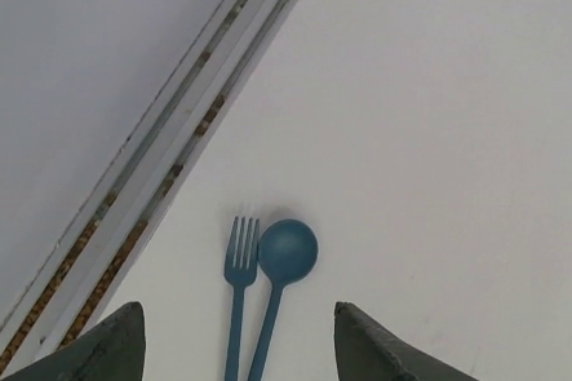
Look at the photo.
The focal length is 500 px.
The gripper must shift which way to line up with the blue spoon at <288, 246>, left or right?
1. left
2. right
2
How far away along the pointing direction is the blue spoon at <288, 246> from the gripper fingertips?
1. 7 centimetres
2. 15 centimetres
2
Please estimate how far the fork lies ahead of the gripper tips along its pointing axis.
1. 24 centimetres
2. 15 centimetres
2
